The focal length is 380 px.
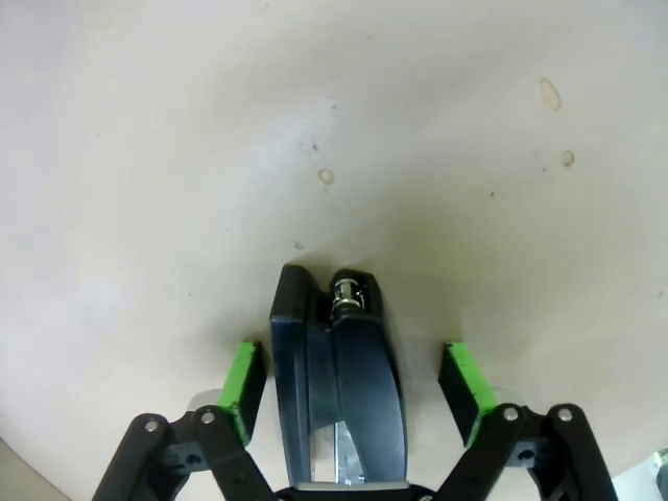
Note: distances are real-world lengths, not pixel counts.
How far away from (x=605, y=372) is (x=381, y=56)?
173 millimetres

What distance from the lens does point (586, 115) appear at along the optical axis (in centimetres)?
10.0

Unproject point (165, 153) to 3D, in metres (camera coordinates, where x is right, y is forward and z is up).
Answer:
(-0.058, 0.117, 0.035)

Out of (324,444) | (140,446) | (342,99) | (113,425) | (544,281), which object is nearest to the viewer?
(140,446)

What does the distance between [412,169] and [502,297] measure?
60 millimetres

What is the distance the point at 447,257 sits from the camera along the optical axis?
0.413ft

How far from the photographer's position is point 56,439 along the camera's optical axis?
212mm

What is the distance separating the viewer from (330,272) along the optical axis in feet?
0.43

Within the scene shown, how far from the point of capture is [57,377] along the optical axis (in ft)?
0.57

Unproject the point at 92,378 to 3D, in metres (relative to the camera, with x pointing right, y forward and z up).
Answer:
(-0.133, 0.170, -0.067)

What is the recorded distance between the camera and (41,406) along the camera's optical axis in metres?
0.19

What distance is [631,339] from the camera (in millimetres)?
137

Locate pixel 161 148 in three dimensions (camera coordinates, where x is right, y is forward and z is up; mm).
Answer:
(-59, 116, 37)

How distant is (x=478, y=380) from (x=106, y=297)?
152 mm

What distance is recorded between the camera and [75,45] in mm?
100

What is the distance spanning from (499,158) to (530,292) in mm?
54

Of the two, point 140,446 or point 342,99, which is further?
point 342,99

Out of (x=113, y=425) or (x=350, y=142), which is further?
(x=113, y=425)

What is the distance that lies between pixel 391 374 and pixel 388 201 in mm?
55

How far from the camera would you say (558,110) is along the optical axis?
0.10 metres

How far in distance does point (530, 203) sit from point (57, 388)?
268 millimetres

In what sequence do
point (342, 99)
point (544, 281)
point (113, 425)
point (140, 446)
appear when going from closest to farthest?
point (140, 446) → point (342, 99) → point (544, 281) → point (113, 425)

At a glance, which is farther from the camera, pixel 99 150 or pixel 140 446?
pixel 99 150
